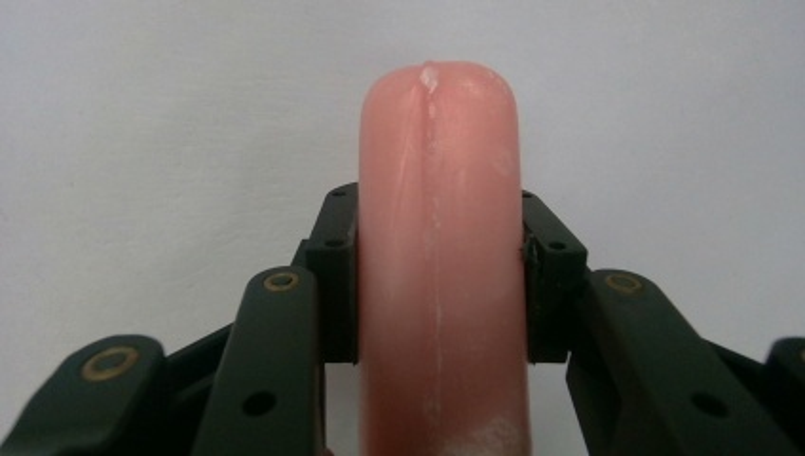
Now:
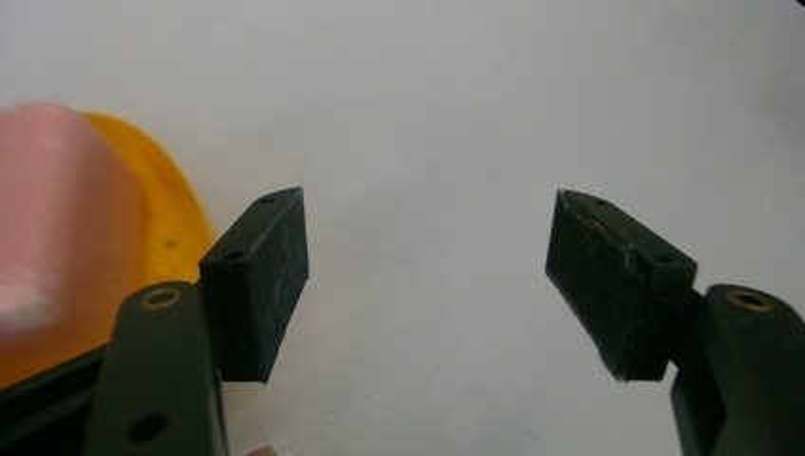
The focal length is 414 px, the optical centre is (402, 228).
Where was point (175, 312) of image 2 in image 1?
on the gripper
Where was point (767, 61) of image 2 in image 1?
out of view
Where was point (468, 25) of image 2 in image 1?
out of view
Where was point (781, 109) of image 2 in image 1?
out of view
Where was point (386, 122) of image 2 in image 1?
out of view
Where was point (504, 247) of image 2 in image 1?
[122, 213]
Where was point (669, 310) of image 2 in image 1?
on the gripper
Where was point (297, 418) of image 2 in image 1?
out of view
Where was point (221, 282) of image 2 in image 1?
on the gripper
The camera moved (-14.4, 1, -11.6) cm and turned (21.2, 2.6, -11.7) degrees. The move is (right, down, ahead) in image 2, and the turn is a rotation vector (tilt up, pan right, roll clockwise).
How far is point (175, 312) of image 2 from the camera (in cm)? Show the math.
Same point in image 1: it moves with the camera, so can't triangulate
Depth ≈ 6.9 cm
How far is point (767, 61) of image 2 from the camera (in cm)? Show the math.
Same point in image 1: out of view, so can't triangulate
Depth ≈ 35.0 cm
